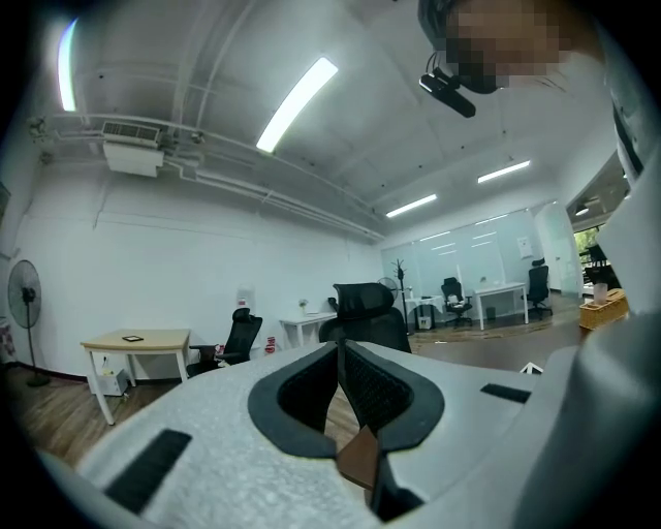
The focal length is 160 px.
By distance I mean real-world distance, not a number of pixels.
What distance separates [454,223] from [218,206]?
5.088m

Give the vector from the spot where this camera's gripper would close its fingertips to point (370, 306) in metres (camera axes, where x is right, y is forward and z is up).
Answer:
(0.148, 0.594, -0.140)

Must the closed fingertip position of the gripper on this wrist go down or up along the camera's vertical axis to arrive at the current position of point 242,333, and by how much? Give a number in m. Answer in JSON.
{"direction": "down", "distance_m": 0.708}

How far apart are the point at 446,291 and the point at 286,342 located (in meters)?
3.655

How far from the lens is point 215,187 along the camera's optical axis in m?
2.056

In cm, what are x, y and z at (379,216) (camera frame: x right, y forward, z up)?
(134.7, 470.0, 152.0)

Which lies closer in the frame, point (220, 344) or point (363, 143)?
point (220, 344)

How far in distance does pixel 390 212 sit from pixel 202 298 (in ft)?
12.889

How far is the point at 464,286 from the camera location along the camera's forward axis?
10.388ft

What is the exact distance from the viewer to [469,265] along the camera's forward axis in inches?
122.36

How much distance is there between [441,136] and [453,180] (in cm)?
146.9

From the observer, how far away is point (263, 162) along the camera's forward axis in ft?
7.756

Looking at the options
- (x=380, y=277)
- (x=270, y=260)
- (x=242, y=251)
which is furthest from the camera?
(x=380, y=277)

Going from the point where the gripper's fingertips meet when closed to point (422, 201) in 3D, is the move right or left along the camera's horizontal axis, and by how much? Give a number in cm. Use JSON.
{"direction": "right", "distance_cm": 180.7}

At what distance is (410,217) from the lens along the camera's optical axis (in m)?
4.235

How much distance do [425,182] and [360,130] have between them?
86.39 inches

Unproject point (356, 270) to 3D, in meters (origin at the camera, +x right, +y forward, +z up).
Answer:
(0.543, 4.162, -0.147)

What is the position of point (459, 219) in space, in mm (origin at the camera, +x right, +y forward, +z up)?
(3110, 3299, 1151)

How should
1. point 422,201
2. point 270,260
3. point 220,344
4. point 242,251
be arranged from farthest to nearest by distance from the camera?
point 422,201
point 270,260
point 242,251
point 220,344

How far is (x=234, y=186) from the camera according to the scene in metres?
1.919

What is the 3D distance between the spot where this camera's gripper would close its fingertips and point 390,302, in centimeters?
71.5

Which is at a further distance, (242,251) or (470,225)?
(470,225)

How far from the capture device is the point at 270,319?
92.08 inches

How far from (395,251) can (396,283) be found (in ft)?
3.159

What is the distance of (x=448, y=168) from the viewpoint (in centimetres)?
268.8

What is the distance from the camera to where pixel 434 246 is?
374.3cm
